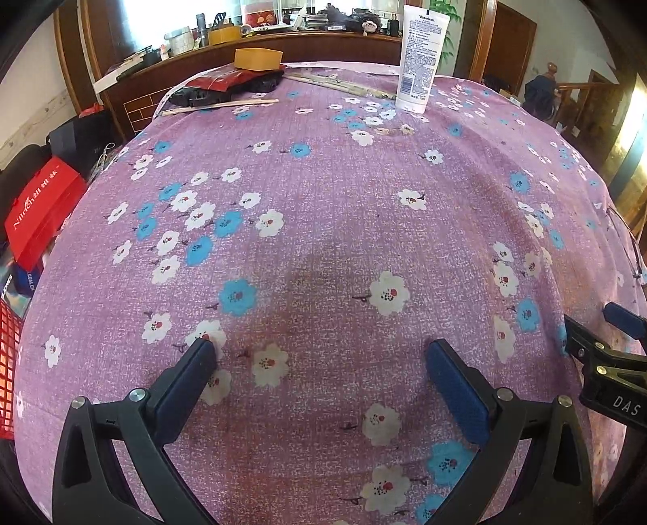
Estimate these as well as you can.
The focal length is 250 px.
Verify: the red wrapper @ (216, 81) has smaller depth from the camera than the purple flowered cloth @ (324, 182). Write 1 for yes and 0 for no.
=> 0
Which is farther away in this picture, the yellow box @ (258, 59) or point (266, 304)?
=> the yellow box @ (258, 59)
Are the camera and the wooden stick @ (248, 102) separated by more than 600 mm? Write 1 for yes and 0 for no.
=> 0
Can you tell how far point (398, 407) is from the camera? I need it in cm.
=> 9.7 cm
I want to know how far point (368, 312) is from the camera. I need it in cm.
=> 12.4 cm
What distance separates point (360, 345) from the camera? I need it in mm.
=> 114 mm
